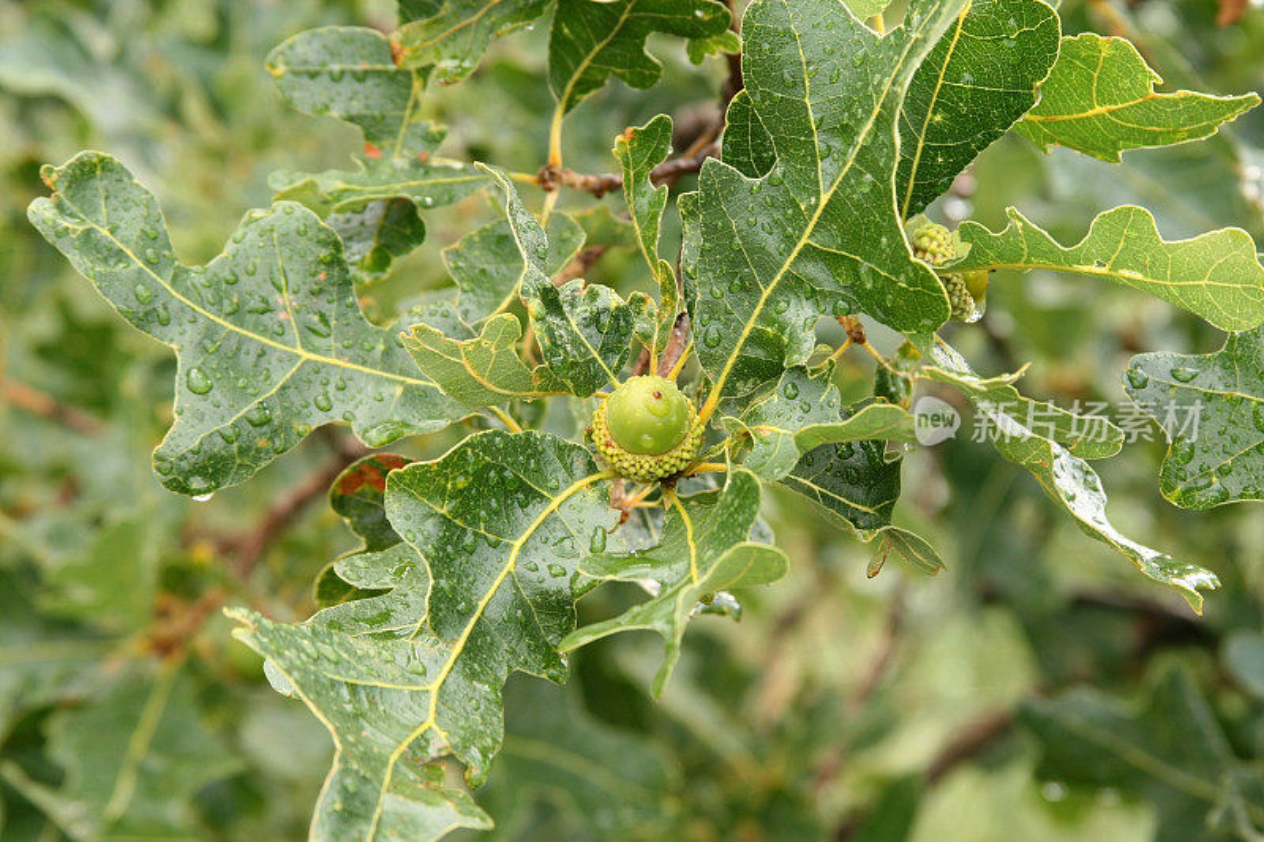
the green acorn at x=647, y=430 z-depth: 25.3 cm
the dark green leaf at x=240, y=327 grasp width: 4.5 cm
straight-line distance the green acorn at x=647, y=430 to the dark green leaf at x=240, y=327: 6.6 cm
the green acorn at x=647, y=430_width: 1.5 cm
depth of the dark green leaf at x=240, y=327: 27.1 cm
